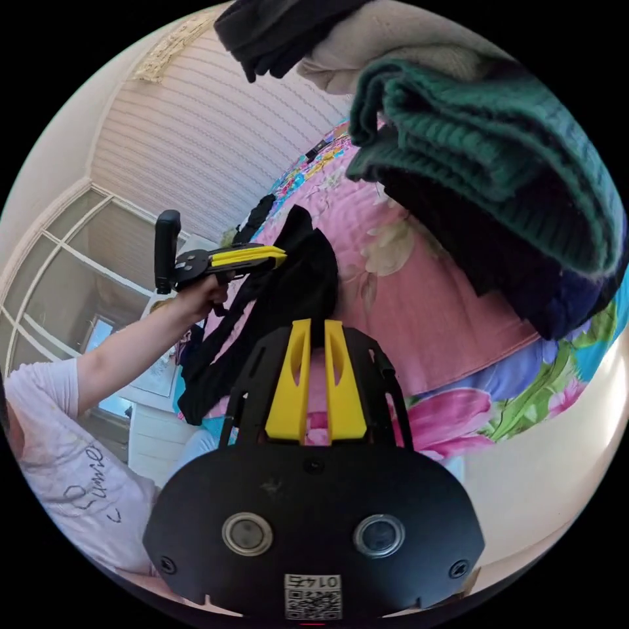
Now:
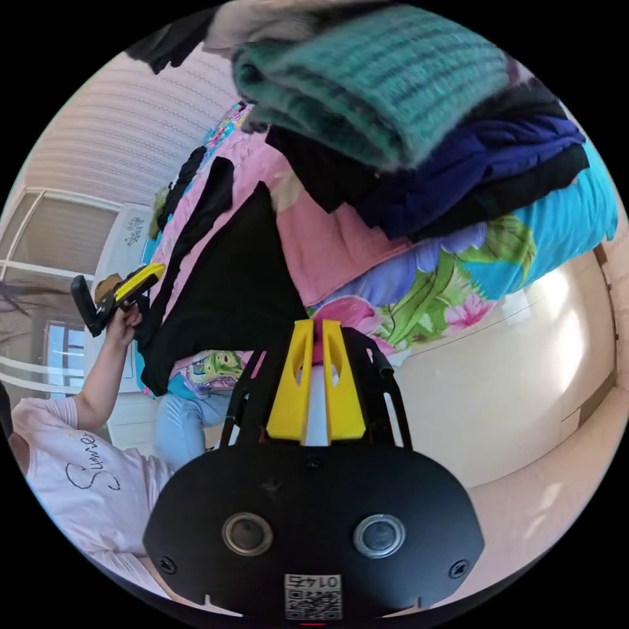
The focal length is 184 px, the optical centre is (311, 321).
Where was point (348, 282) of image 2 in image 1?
[472, 374]
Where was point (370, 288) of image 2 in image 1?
[497, 382]
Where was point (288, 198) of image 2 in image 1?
[392, 261]
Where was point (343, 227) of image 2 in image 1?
[468, 308]
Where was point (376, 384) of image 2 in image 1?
on the gripper
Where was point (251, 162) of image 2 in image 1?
[333, 215]
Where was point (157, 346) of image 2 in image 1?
[204, 383]
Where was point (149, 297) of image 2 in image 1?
[204, 330]
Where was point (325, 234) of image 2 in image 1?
[446, 312]
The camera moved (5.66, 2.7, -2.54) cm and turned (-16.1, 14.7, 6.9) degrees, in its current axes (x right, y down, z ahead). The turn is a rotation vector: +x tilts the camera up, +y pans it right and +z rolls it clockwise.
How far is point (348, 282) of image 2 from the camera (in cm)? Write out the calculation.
Match in image 1: (472, 374)
Lens distortion: too large to triangulate
Depth ≈ 15.6 cm
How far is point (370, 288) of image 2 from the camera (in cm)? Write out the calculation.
Match in image 1: (497, 382)
Lens distortion: too large to triangulate
Depth ≈ 14.7 cm
